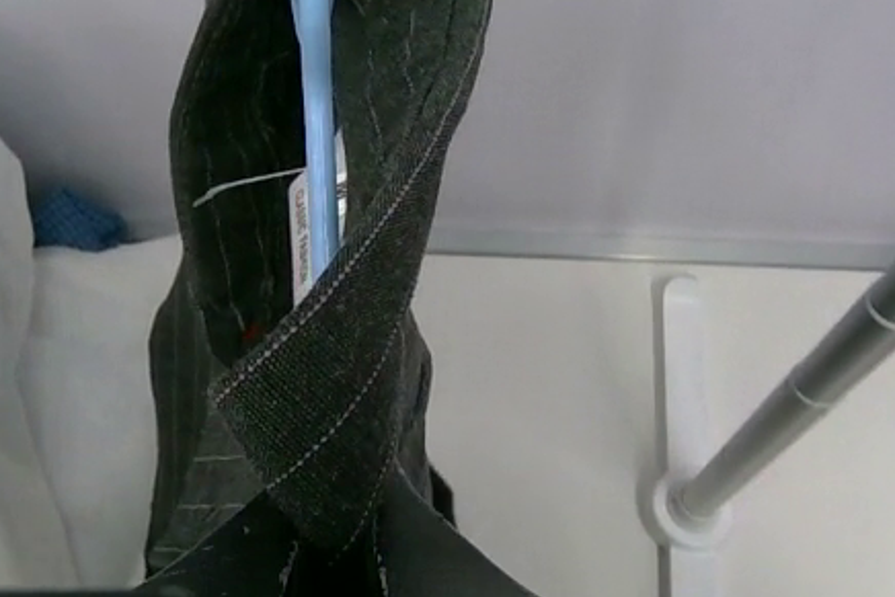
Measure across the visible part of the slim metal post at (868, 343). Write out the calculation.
Actual size ≈ 2.0 cm
Endpoints: (843, 318), (884, 358)
Size in pixels = sqrt((884 - 843)^2 + (358 - 318)^2) = 57 px
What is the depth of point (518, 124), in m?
0.59
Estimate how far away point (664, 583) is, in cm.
55.2
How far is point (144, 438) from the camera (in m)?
0.61
